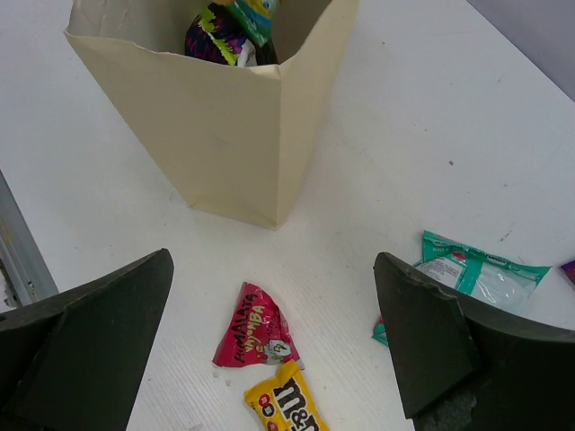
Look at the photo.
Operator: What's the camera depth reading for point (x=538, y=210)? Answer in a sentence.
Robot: The camera is 441mm from point (x=538, y=210).
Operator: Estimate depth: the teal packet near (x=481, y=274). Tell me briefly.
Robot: 386mm from the camera.
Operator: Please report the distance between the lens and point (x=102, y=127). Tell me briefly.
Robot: 452mm.
